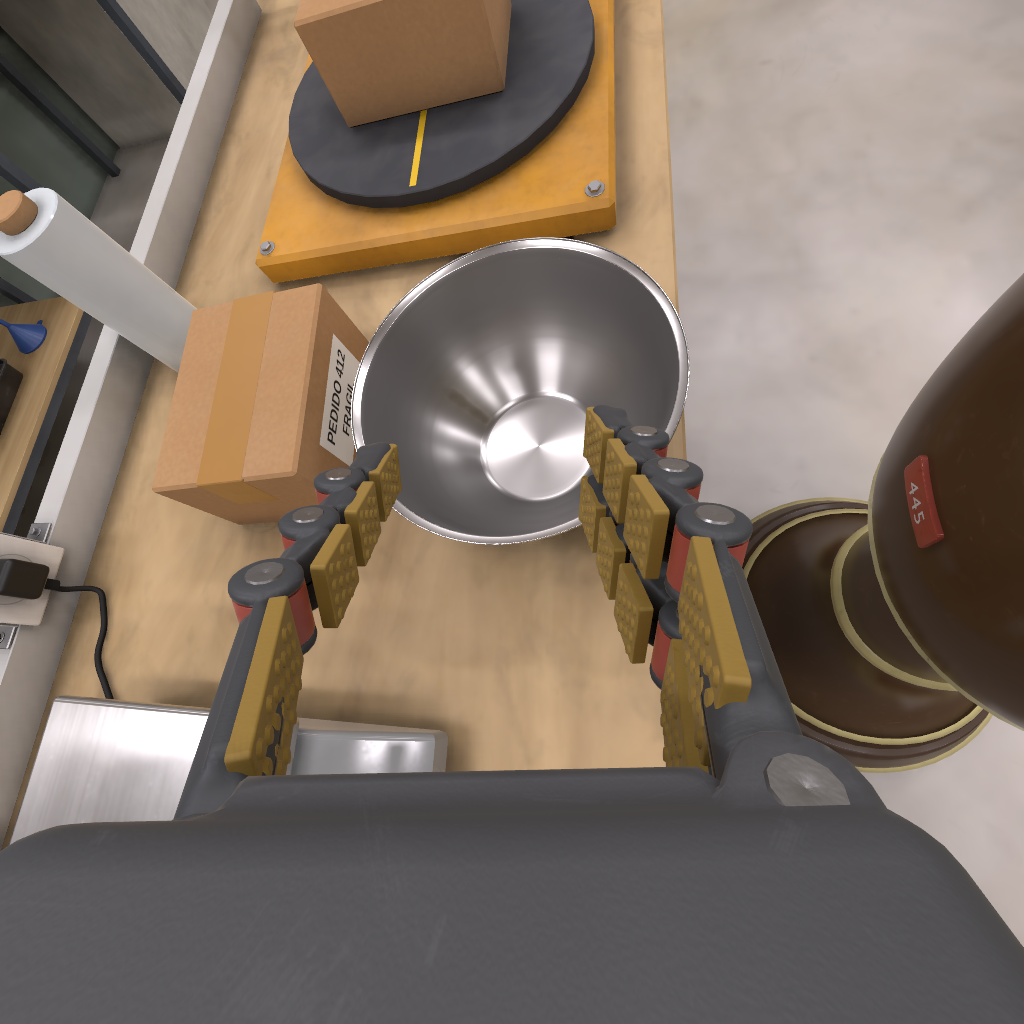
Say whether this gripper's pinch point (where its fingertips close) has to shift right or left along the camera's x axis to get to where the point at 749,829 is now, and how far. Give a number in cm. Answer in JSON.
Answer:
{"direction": "right", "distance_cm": 2.8}

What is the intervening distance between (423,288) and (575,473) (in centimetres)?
21.0

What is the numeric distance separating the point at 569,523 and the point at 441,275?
0.819ft

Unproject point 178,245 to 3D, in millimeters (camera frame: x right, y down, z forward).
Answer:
(-470, -376, 716)

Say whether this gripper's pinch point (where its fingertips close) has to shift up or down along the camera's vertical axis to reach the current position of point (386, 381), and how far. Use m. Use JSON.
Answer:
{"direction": "up", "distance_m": 0.106}

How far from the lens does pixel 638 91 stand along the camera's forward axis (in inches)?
23.95

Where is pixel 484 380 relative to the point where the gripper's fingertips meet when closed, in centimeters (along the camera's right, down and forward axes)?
(-2.0, -12.3, 33.5)

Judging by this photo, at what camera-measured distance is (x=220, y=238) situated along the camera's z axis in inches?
28.37

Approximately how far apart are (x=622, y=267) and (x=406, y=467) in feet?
0.778

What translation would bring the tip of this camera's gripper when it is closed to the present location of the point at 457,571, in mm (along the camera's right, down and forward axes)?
(-44, 64, 308)

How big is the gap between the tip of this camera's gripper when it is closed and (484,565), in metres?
0.309

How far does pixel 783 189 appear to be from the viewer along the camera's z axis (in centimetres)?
152.0

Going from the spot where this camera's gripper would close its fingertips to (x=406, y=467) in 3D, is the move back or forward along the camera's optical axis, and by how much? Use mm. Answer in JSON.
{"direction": "forward", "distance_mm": 274}

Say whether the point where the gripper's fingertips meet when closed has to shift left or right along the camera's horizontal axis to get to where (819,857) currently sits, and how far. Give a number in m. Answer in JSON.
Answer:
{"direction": "right", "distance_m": 0.033}

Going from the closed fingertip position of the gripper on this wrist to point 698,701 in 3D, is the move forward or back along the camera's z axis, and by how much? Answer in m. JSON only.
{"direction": "back", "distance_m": 0.091}

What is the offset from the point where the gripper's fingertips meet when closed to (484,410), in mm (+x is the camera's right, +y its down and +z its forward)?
(-21, -94, 341)

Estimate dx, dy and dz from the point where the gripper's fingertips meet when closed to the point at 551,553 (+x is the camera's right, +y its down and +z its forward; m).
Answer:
(0.043, 0.045, 0.291)

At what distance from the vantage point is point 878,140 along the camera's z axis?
1491 mm

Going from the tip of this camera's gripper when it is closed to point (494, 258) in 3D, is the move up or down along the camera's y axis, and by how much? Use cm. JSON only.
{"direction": "up", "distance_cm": 20.6}

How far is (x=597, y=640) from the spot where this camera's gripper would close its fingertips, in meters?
0.294
